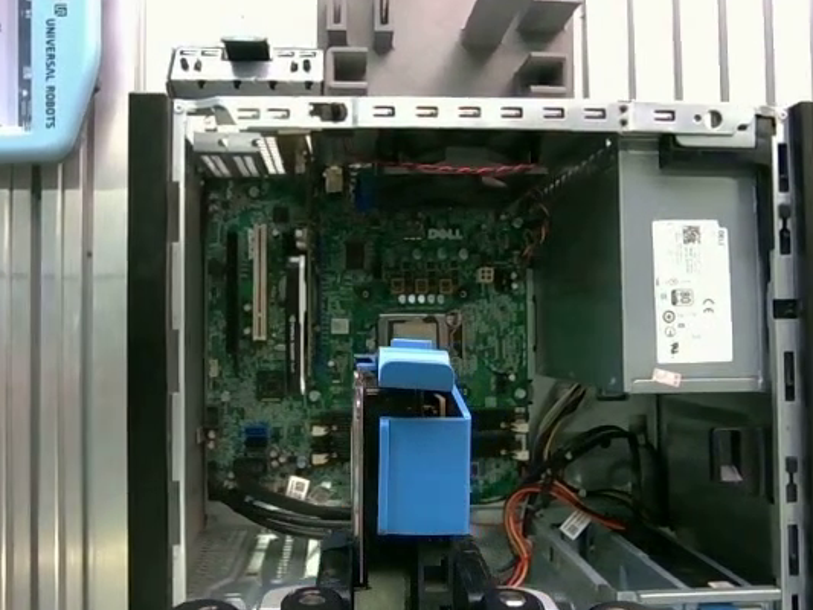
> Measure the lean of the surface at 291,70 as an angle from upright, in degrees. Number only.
68
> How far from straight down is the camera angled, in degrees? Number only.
7
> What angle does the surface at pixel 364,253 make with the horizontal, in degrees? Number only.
6
